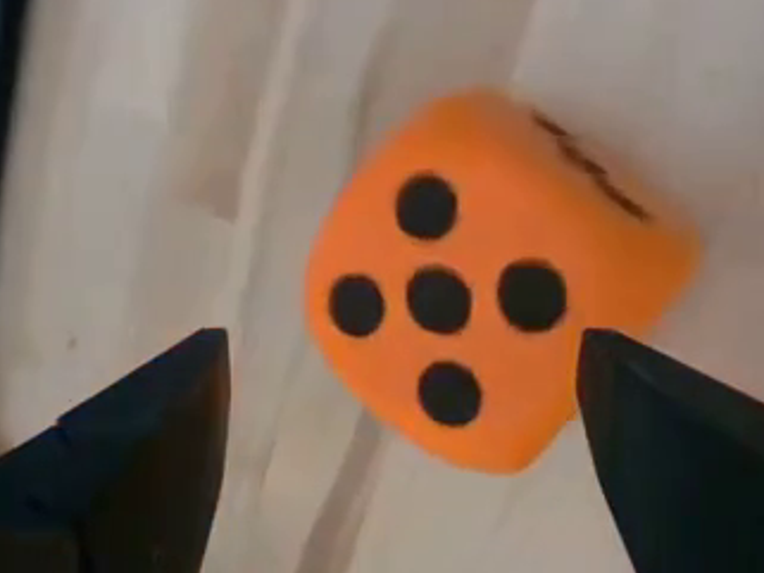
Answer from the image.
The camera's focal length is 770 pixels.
<question>In a straight line, how far is the orange die at <496, 246> from the fingertips? Measure in mm.</question>
<answer>Something like 85 millimeters.</answer>
